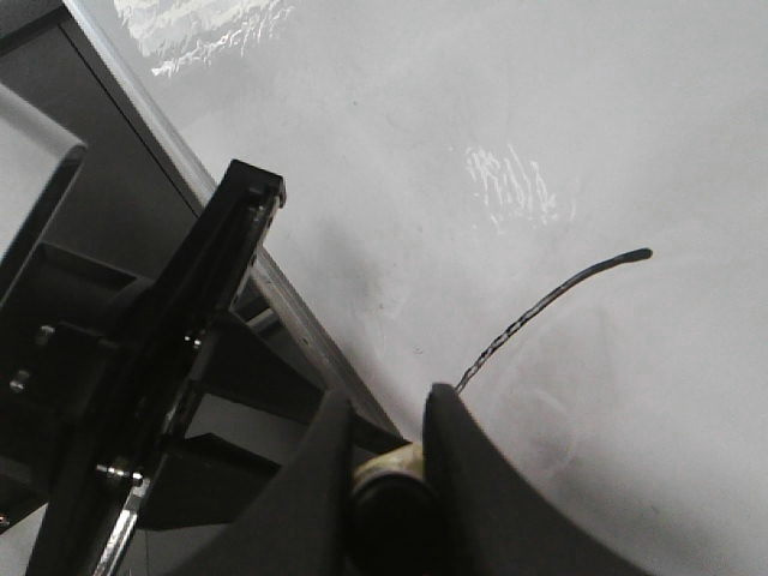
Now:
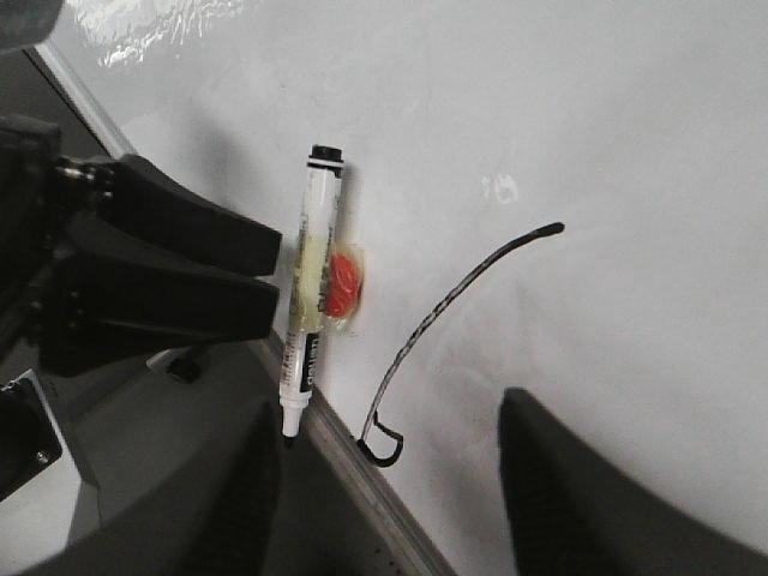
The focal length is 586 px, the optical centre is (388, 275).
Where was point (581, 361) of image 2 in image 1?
[666, 391]
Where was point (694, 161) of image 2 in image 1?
out of view
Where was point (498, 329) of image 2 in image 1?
[576, 353]
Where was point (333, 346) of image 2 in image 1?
[397, 363]
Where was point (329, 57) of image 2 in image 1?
[405, 77]
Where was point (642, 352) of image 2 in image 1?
[733, 384]
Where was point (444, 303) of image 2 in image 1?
[518, 324]
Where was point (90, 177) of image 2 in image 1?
moved
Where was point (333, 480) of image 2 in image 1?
hidden
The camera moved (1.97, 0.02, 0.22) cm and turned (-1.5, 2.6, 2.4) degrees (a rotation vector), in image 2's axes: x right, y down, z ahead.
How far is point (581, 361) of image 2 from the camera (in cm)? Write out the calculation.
Same point in image 1: (666, 391)
Lens distortion: small
Corrected for the turn = (666, 391) rotated by (1.5, -2.6, -2.4) degrees = (637, 362)
Shift in x = 637 - 581 = 56 px
Pixels from centre = 637 - 388 = 249 px
Depth = (focal length * move right - pixels from centre * move ahead) / shift = (586 * 1.97 - 249 * 0.22) / 56 = (1154.42 - 54.78) / 56 = 1099.64 / 56 = 19.6 cm
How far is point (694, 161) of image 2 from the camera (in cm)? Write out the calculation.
Same point in image 1: out of view, so can't triangulate
Depth: about 17.9 cm
